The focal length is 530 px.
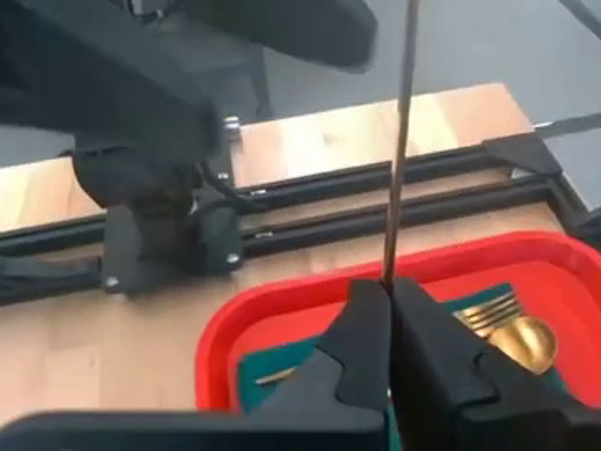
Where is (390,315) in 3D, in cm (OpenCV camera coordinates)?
(1.5, 1.5, 9.0)

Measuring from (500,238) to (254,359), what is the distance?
24.2 cm

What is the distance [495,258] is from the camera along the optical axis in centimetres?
46.9

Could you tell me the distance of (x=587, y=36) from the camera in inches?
91.86

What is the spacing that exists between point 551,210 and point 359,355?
0.501 m

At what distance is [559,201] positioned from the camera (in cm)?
49.8

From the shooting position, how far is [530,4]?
2537 mm

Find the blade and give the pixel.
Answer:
[403,113]

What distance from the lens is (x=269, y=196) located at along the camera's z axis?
0.521 m

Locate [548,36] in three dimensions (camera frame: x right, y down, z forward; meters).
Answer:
(1.128, -0.860, 2.350)

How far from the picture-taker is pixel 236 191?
0.522m

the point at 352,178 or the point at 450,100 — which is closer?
the point at 352,178

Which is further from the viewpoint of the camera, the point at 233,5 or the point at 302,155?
the point at 302,155

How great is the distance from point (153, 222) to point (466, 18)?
2.404 m

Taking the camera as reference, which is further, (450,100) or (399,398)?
(450,100)

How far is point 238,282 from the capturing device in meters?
0.482

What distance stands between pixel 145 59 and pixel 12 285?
46.4 cm

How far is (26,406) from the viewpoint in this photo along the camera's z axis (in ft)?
1.390
